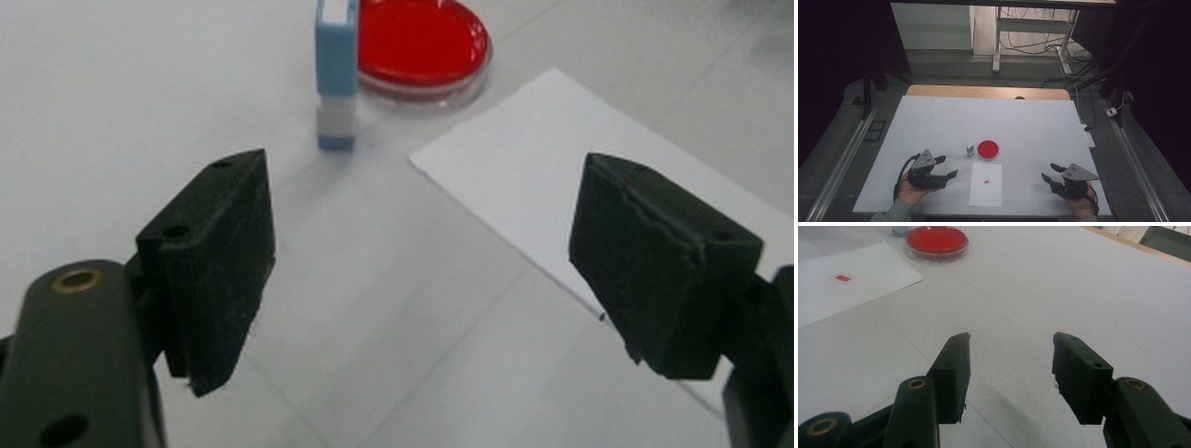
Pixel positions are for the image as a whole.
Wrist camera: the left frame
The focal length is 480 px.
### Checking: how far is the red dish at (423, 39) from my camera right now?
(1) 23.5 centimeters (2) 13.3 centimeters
1

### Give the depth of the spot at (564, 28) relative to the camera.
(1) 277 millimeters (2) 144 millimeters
1

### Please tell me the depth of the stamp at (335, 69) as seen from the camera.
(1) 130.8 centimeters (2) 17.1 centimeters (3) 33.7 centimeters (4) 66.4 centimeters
2

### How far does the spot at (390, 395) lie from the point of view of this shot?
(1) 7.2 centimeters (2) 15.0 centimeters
2

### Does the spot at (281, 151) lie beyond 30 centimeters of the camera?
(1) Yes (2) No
2

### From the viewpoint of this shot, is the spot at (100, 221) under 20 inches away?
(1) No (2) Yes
2

